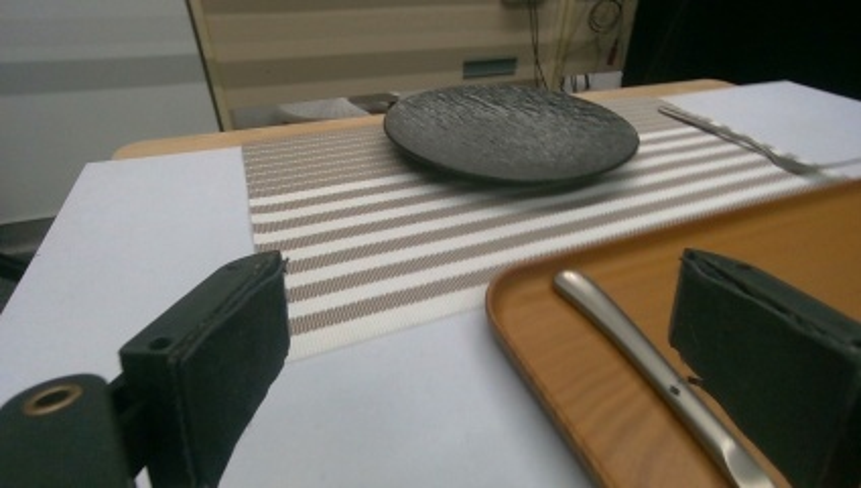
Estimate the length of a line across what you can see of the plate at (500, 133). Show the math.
Physical size ≈ 19.9 cm
Opposite edges: (388, 134), (636, 134)
Size in the image = 636 - 388 = 248 px
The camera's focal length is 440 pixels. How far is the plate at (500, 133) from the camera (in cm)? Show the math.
Distance from the camera = focal length × physical size / size in the image = 440 × 19.9 / 248 = 35.3 cm
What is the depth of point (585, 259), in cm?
24.1
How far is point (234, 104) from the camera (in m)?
1.294
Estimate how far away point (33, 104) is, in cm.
107.8
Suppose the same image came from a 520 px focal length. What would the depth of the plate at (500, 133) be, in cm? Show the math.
Distance from the camera = focal length × physical size / size in the image = 520 × 19.9 / 248 = 41.7 cm
